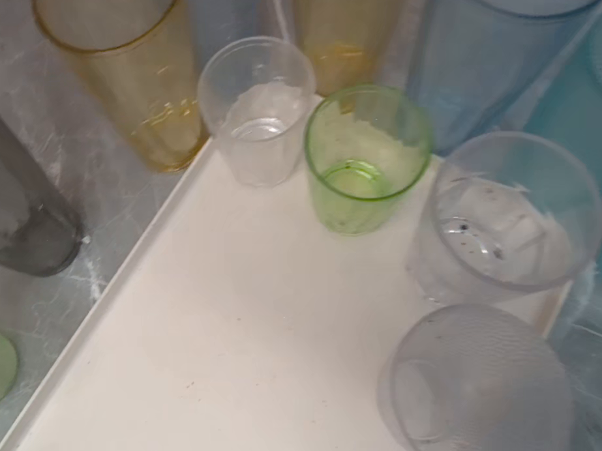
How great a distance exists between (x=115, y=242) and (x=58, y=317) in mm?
69

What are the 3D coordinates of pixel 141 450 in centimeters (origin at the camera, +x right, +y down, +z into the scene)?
(-10.9, 14.4, 27.5)

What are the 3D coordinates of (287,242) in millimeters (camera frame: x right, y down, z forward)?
(-13, 13, 333)

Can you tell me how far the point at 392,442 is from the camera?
0.935 feet

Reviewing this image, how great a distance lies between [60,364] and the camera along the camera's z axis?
28.5 cm

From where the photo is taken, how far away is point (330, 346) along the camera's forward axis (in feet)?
1.004

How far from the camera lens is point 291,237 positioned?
0.334 m

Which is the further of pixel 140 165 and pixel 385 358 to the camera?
pixel 140 165

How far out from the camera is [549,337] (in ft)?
1.045

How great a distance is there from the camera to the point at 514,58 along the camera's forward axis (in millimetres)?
253

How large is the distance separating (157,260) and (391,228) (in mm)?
176

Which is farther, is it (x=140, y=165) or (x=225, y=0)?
(x=140, y=165)

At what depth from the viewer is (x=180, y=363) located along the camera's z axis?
29.7cm

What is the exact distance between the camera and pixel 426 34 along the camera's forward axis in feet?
0.922

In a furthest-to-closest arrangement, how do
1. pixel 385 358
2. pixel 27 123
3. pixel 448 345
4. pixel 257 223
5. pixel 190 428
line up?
pixel 27 123 → pixel 257 223 → pixel 385 358 → pixel 190 428 → pixel 448 345

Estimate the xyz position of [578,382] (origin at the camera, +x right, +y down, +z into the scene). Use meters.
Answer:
(0.178, 0.098, 0.308)

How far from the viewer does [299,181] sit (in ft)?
1.152

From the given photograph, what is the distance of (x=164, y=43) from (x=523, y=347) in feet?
0.750

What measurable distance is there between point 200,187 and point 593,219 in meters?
0.249

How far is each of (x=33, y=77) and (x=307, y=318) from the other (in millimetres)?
322

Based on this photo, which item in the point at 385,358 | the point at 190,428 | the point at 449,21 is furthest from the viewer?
the point at 385,358

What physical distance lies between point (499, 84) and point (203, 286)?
21.9 cm

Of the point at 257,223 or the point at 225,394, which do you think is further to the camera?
the point at 257,223
